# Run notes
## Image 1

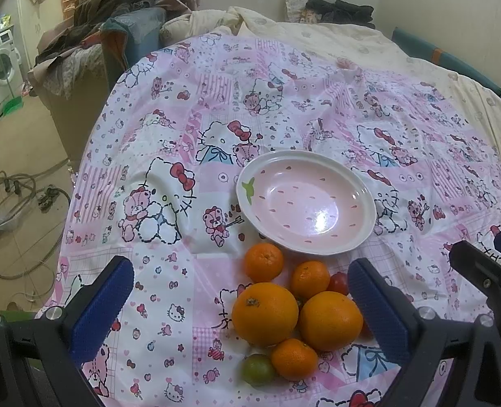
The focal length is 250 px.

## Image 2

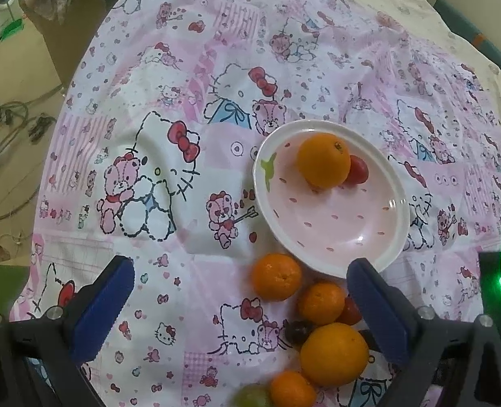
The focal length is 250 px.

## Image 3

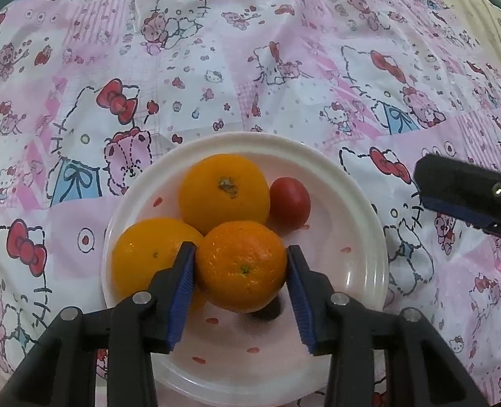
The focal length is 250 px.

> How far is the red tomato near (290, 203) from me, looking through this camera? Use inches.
6.9 inches
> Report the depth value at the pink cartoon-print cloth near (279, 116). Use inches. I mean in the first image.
18.8 inches
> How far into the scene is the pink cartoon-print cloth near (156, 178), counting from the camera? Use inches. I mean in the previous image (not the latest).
9.1 inches
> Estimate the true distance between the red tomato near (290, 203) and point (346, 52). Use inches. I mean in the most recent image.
9.0 inches
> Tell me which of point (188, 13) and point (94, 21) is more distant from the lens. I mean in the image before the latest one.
Point (94, 21)
